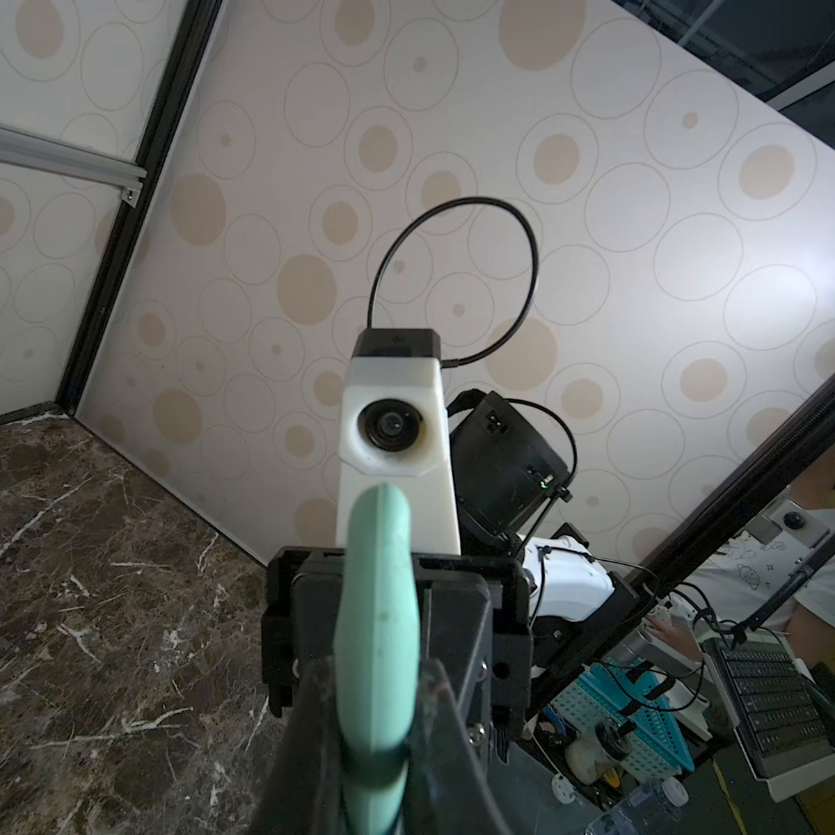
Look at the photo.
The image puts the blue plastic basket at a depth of ninety-one centimetres.
